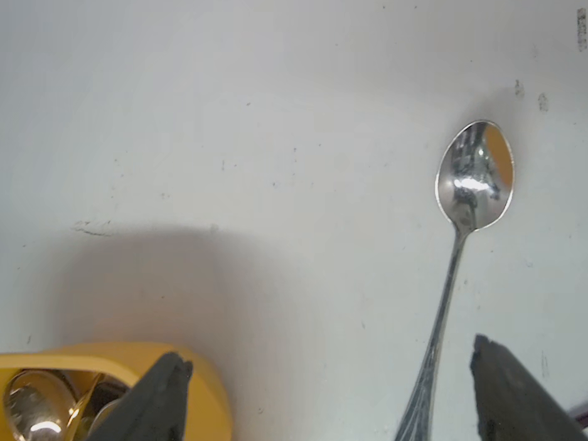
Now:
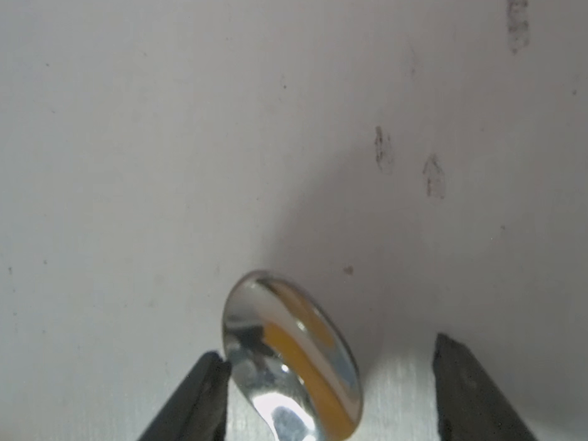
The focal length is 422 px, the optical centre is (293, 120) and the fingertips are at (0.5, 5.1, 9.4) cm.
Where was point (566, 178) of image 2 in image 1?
out of view
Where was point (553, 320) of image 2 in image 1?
out of view
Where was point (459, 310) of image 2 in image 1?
[553, 162]
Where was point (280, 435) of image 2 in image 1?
[457, 227]
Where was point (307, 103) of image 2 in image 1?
[481, 68]
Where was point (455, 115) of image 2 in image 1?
[553, 76]
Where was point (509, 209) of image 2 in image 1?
[577, 116]
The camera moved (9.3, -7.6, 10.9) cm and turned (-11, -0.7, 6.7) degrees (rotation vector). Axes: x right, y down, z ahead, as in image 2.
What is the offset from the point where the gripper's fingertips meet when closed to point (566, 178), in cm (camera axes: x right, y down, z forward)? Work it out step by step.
Same point in image 1: out of view, so can't triangulate
Estimated depth ~ 8.8 cm
Right of the camera = (x - centre x) * depth / focal length = (566 - 293) * 8.8 / 422 = 5.7 cm
Down from the camera = (y - centre y) * depth / focal length = (178 - 120) * 8.8 / 422 = 1.2 cm
Offset = (right, down, depth) - fingertips = (5.7, 1.2, 8.8) - (0.5, 5.1, 9.4) = (5.2, -3.9, -0.6) cm
Between the fingers? no
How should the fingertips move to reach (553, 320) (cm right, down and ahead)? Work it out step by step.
Same point in image 1: out of view, so can't triangulate
Estimated depth ~ 8.9 cm
Right of the camera ~ 5.5 cm
Down from the camera ~ 3.9 cm
Offset = (right, down, depth) - fingertips = (5.5, 3.9, 8.9) - (0.5, 5.1, 9.4) = (5.0, -1.2, -0.5) cm
Between the fingers? maybe
